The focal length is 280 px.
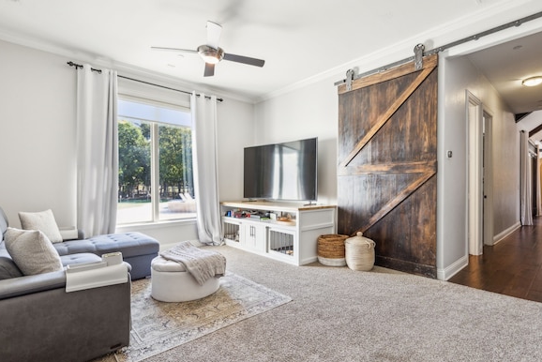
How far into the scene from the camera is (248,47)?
11.5 ft

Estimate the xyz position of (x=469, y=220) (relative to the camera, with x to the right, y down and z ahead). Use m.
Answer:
(2.93, 0.59, 4.01)

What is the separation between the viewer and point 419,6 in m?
2.63

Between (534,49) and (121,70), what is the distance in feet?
17.5

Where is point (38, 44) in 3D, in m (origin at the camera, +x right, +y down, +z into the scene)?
(-2.80, -1.64, 3.49)

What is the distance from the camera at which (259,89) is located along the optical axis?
510 centimetres

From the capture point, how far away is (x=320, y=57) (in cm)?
378

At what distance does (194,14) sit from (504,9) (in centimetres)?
297

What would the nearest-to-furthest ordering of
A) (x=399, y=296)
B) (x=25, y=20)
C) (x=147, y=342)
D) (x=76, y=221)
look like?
1. (x=147, y=342)
2. (x=399, y=296)
3. (x=25, y=20)
4. (x=76, y=221)

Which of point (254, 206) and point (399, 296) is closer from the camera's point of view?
point (399, 296)

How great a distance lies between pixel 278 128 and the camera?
5143 mm

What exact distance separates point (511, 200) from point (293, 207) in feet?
16.5

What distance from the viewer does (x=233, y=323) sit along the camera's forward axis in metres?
2.11

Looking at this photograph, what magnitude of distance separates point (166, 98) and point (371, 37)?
320 cm

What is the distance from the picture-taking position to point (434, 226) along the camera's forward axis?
3.00m

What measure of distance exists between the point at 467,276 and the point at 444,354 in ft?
5.91

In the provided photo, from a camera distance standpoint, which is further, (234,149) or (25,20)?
(234,149)

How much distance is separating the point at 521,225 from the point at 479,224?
12.2ft

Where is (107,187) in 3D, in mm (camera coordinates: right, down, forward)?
(-2212, 85, 3855)

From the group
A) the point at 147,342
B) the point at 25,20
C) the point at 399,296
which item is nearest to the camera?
the point at 147,342

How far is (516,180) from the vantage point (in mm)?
5937

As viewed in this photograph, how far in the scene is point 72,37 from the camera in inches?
132

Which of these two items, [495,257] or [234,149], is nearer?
[495,257]
